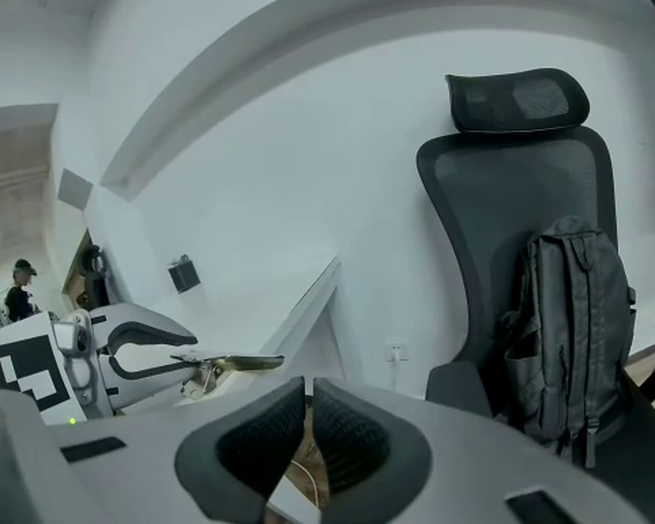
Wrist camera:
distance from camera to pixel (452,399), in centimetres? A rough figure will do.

Somewhere near 24 cm.

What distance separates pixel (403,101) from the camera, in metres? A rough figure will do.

Depth: 0.50 m.

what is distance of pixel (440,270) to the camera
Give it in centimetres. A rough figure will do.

Roughly 62 cm.

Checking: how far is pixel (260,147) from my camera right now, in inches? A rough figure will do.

About 25 in from the camera.

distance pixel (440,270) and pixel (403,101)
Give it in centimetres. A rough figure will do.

Best guess: 51 cm.

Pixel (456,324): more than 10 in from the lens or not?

yep

